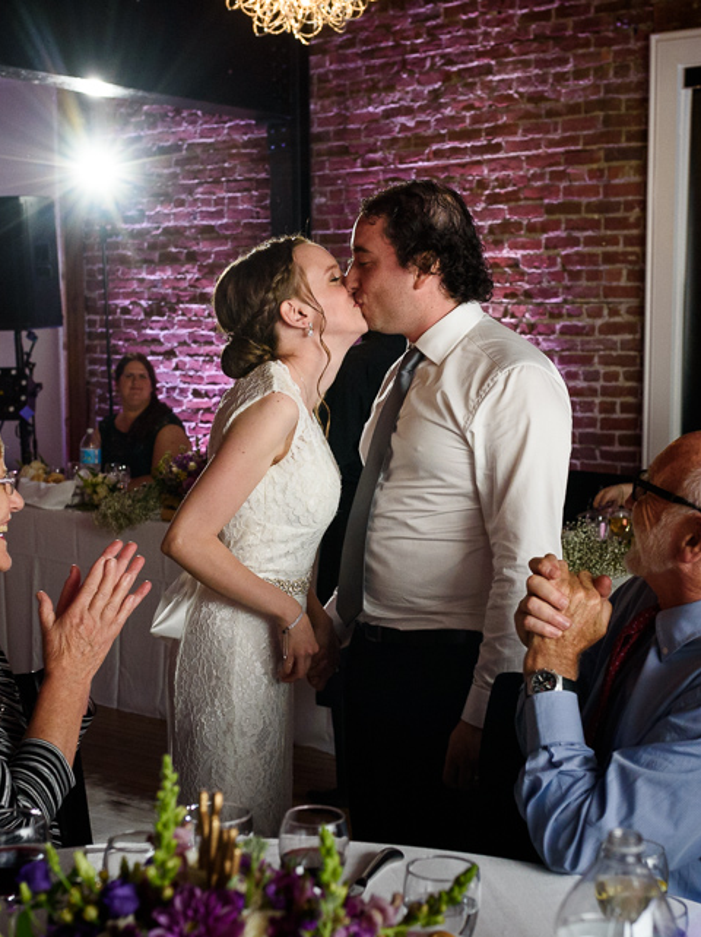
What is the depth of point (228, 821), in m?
1.261
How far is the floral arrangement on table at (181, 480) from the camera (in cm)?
471.1
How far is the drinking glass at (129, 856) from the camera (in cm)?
126.0
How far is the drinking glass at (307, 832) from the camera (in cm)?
124.4
